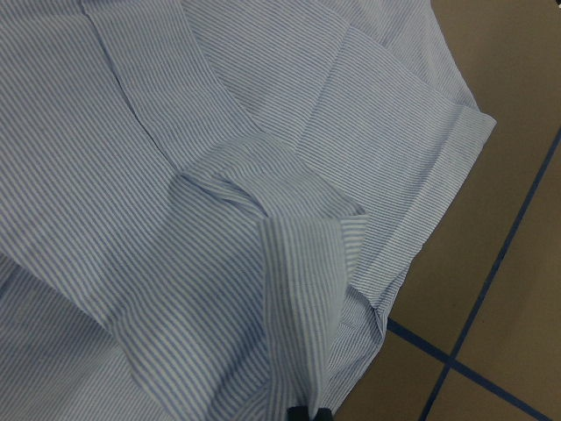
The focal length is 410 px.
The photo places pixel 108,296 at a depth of 0.223 meters.
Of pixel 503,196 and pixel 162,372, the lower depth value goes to pixel 162,372.
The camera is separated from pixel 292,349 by 0.167 meters.
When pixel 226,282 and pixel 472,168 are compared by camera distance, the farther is pixel 472,168.
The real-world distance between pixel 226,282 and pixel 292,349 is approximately 0.068 meters.
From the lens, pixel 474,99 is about 0.402 meters away.
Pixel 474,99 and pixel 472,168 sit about 0.069 meters from each other.
